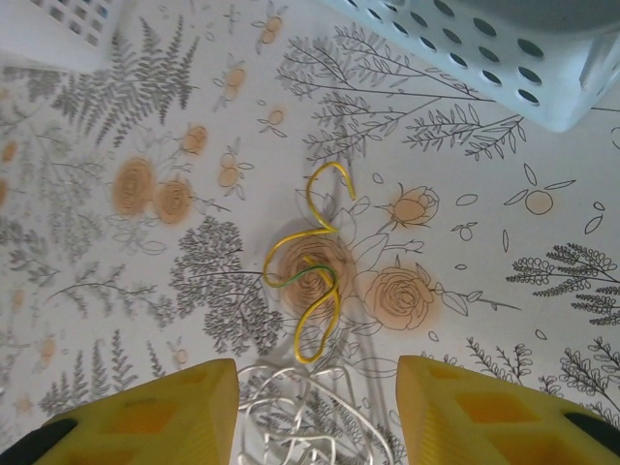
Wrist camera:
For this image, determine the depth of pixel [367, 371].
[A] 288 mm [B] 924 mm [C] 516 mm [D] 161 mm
D
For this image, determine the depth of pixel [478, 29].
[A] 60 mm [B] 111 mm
B
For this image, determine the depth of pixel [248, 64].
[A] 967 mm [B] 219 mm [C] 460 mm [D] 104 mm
B
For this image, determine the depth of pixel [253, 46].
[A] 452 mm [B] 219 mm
B
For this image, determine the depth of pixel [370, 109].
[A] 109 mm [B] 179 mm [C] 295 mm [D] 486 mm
B
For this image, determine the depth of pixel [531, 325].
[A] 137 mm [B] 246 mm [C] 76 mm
A
